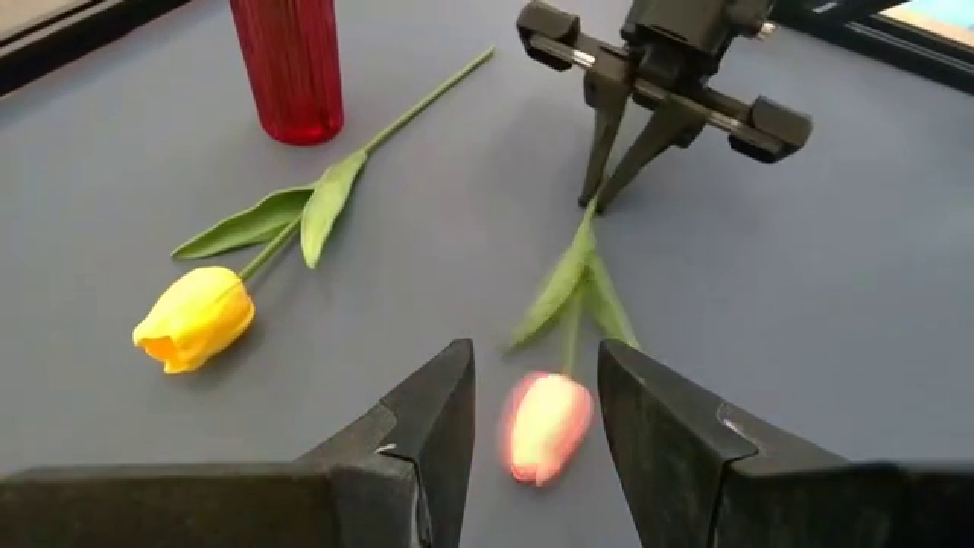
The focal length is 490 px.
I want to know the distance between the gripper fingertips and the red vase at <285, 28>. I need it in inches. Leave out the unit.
9.3

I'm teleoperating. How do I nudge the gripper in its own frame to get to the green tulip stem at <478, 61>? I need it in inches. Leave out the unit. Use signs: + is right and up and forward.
[-0.9, 3.3, 13.0]

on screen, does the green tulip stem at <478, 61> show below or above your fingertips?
above

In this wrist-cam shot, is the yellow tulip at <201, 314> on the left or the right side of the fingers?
left

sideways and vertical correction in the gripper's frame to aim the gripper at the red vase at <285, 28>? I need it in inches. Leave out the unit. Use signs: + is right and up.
[-4.6, 3.6]

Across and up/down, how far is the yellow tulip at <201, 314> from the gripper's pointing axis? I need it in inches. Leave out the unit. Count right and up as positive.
[-5.1, -1.1]

